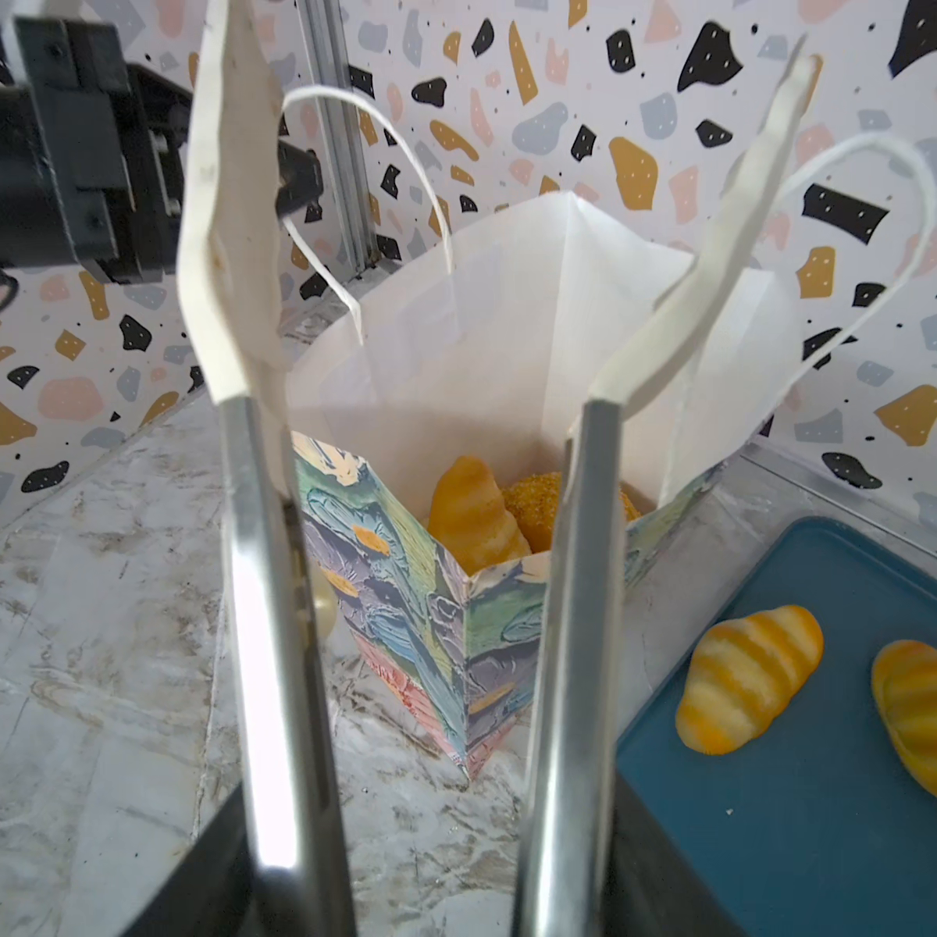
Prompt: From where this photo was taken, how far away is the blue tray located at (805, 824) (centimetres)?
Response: I'd estimate 32.8 centimetres.

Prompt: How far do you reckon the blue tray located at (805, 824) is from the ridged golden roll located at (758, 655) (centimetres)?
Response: Around 9.5 centimetres.

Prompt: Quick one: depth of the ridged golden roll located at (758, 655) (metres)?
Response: I'd say 0.357 metres.

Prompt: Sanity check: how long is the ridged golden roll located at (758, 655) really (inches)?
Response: It comes to about 5.0 inches.

